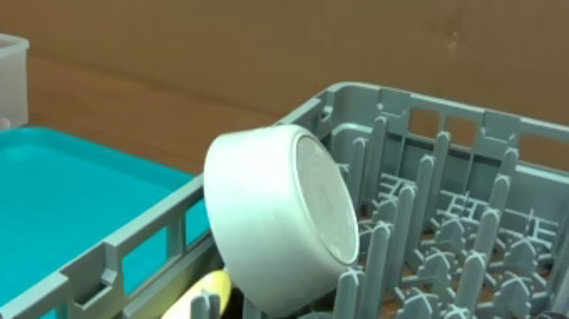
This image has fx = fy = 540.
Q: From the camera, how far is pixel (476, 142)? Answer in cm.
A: 48.1 cm.
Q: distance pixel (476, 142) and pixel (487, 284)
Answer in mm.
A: 134 mm.
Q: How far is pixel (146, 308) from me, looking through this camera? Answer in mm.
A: 285 mm.
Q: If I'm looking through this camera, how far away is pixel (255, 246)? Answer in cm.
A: 28.0 cm.
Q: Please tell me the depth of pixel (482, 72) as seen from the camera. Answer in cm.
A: 57.6 cm.
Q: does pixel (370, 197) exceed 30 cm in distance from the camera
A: Yes.
